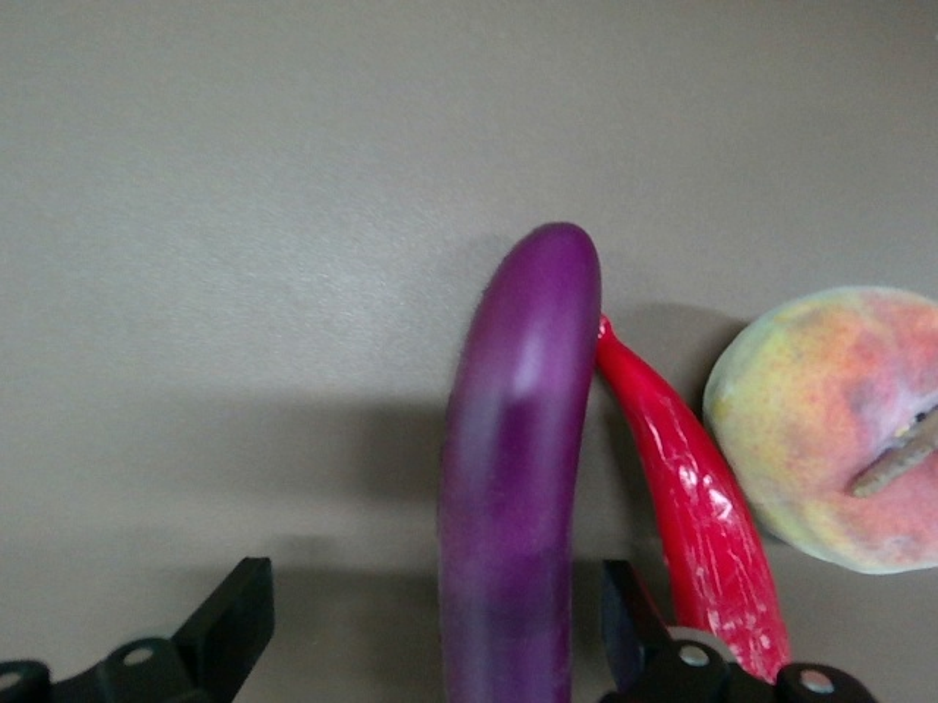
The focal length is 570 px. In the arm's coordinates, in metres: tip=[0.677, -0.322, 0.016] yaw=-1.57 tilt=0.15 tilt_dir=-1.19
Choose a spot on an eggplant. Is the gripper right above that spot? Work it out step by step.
Eggplant: pixel (518, 469)
Spot straight below the gripper: (437, 572)
Offset right in the image ~ 0.020 m
Offset up in the image ~ 0.034 m
Image right, in the arm's axes = (cos(yaw), sin(yaw)) = (cos(-1.57), sin(-1.57)) = (0.001, -1.000)
Image up, in the arm's axes = (-sin(yaw), cos(yaw)) = (1.000, 0.001)
Move = offset right * image right + offset up * image up = 0.020 * (0.001, -1.000) + 0.034 * (1.000, 0.001) = (0.034, -0.020) m
New position = tip + move = (0.677, -0.322) + (0.034, -0.020) = (0.711, -0.342) m
Distance to move = sqrt(0.034**2 + (-0.020)**2) = 0.039 m
Lined up (within 0.02 m)? 0.039 >= 0.02, so no
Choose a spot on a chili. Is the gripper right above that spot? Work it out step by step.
Chili: pixel (704, 497)
Spot straight below the gripper: (437, 572)
Offset right in the image ~ 0.073 m
Offset up in the image ~ 0.023 m
Image right, in the arm's axes = (cos(yaw), sin(yaw)) = (cos(-1.57), sin(-1.57)) = (0.001, -1.000)
Image up, in the arm's axes = (-sin(yaw), cos(yaw)) = (1.000, 0.001)
Move = offset right * image right + offset up * image up = 0.073 * (0.001, -1.000) + 0.023 * (1.000, 0.001) = (0.023, -0.073) m
New position = tip + move = (0.677, -0.322) + (0.023, -0.073) = (0.700, -0.395) m
Distance to move = sqrt(0.023**2 + (-0.073)**2) = 0.077 m
Lined up (within 0.02 m)? 0.077 >= 0.02, so no
